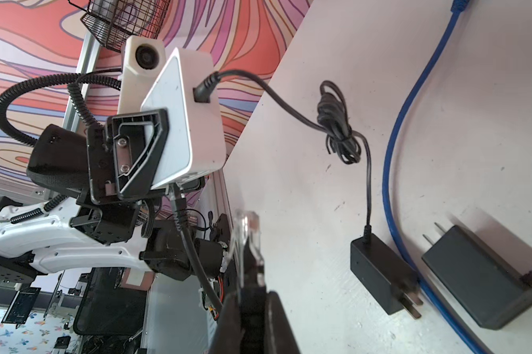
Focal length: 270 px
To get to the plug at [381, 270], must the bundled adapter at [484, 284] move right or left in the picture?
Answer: Left.
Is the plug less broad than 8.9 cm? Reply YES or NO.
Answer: YES.
